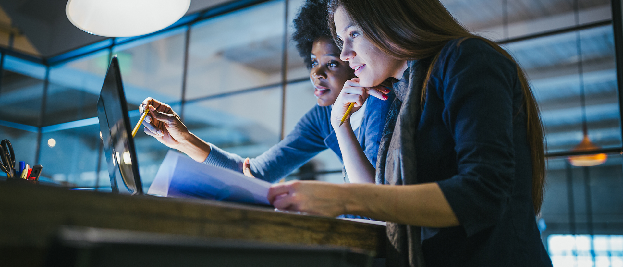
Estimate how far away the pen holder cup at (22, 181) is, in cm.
100.9
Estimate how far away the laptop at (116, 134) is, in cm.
90.4
